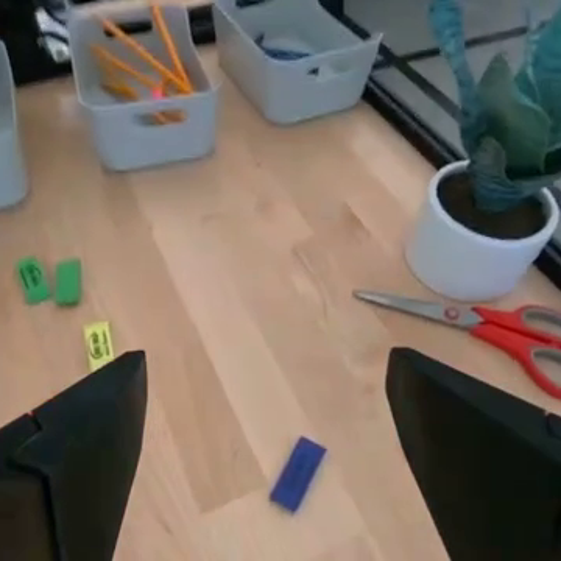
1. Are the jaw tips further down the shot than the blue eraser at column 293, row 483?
no
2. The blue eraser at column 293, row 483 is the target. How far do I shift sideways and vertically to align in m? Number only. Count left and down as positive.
-0.039, 0.183
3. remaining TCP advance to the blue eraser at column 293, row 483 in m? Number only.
0.167
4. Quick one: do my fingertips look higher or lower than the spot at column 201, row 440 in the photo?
higher
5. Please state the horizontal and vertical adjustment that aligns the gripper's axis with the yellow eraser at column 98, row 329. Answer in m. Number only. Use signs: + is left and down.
0.106, 0.122
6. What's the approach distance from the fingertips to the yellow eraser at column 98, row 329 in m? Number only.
0.271
